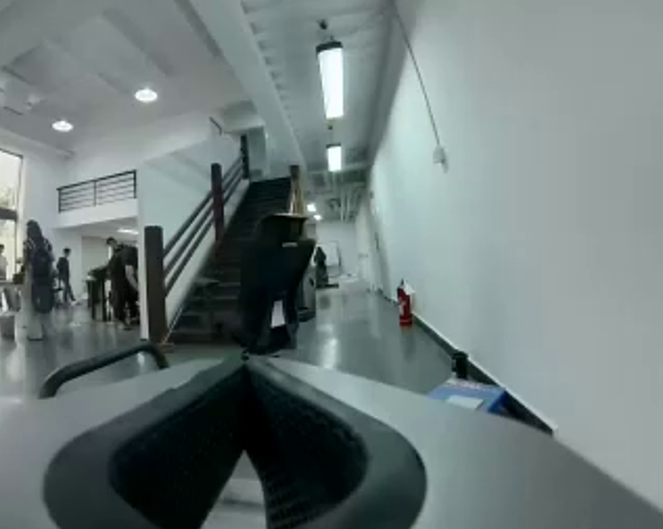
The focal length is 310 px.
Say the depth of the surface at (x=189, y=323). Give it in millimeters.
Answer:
3147 mm
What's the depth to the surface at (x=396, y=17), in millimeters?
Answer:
1917 mm
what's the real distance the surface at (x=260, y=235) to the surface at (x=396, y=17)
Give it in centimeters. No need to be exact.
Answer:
189 cm
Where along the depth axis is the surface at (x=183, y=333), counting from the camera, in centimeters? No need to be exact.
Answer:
297 cm
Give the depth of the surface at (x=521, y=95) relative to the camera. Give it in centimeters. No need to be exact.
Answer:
95 cm
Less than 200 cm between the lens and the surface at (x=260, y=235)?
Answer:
Yes
